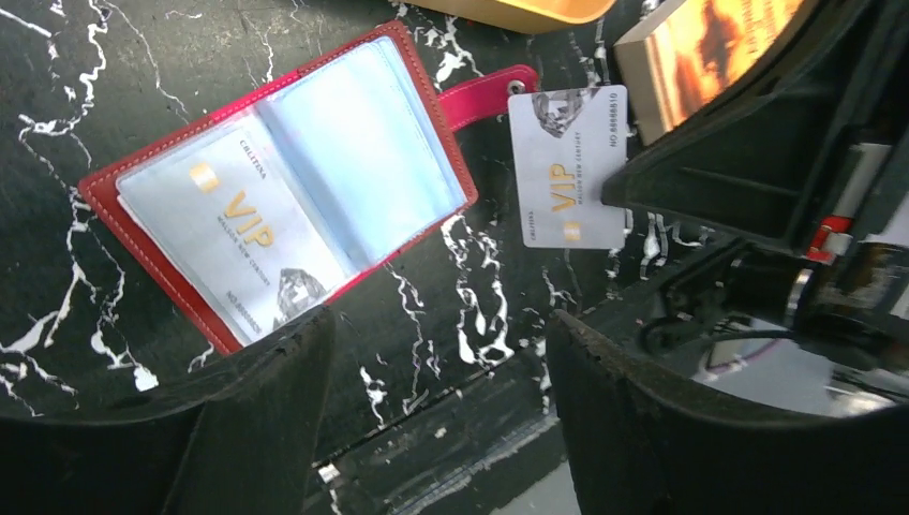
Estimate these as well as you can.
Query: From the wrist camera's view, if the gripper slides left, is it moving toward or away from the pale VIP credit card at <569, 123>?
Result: away from
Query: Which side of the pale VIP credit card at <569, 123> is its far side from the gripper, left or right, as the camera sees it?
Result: right
